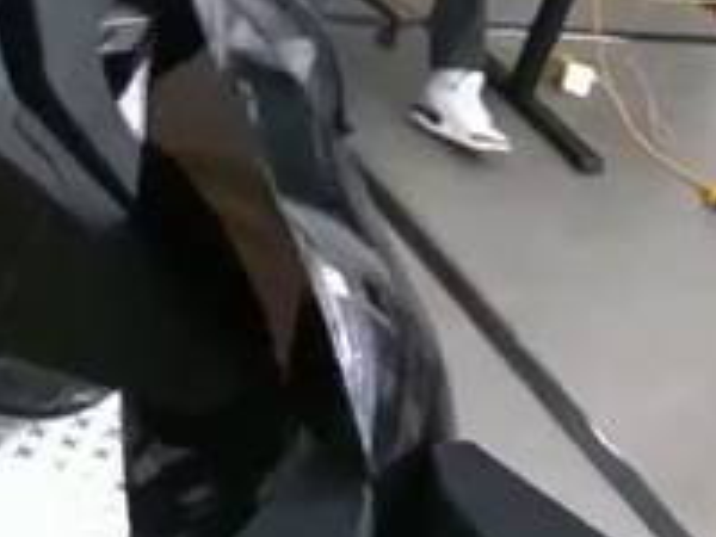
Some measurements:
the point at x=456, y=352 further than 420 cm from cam no
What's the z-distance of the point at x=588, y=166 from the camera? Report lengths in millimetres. 3054 mm
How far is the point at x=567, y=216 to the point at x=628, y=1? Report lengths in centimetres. 178.2 cm
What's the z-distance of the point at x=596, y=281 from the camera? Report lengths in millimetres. 2624 mm
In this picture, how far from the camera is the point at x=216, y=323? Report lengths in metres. 0.163 m
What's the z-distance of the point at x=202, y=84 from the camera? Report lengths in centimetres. 13.7 cm
